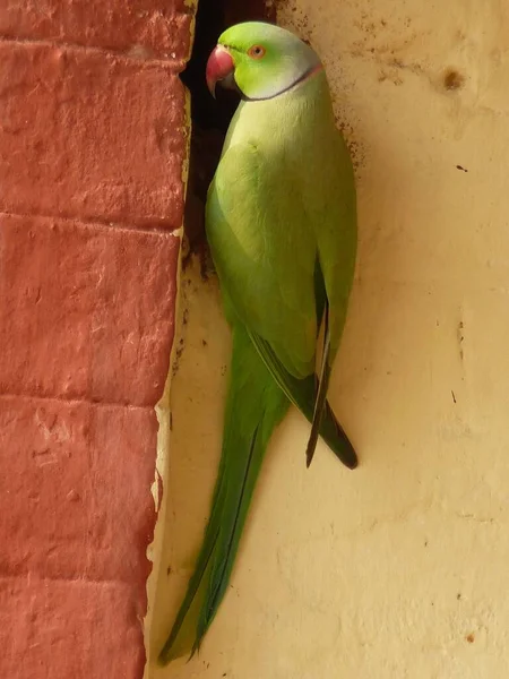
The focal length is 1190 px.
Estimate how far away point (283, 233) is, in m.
0.687
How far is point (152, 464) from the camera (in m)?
0.661
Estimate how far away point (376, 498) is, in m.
0.743
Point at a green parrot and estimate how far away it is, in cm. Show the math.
Pixel: (273, 280)
Edges: (191, 651), (295, 40)
Span in the image = sqrt((295 - 191)^2 + (651 - 40)^2) = 620 px
Real span: about 36.5 cm
Depth = focal length * real span / span in the image = 1190 * 36.5 / 620 = 70.1 cm
